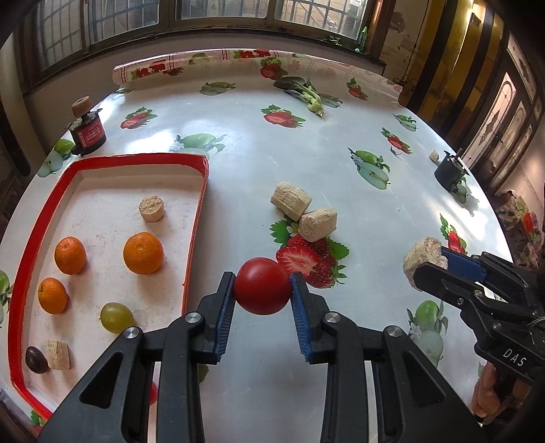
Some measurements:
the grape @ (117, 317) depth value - 11.5 cm
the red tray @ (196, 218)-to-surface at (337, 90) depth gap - 31.8 cm
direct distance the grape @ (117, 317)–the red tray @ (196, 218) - 10.2 cm
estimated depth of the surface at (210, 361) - 6.7 cm
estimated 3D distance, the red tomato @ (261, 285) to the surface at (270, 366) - 8.2 cm
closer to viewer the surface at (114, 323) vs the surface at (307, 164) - the surface at (114, 323)
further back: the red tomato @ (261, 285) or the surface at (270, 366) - the surface at (270, 366)
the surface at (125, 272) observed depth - 15.5 cm
